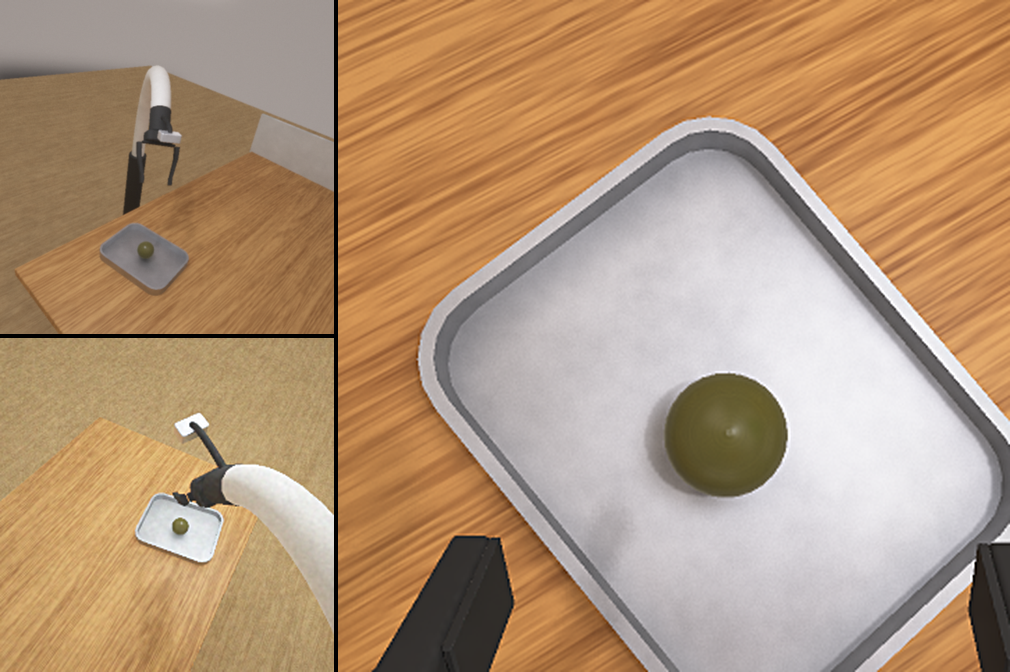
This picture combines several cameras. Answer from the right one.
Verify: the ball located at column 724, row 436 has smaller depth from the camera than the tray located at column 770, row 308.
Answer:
Yes
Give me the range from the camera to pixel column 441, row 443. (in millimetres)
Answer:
426 mm
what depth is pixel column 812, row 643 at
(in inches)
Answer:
16.0 in
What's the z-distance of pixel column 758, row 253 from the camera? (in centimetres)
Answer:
43.5 cm
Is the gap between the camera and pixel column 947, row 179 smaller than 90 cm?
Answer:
Yes
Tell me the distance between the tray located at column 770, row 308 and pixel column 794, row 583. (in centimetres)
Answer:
13.5 cm
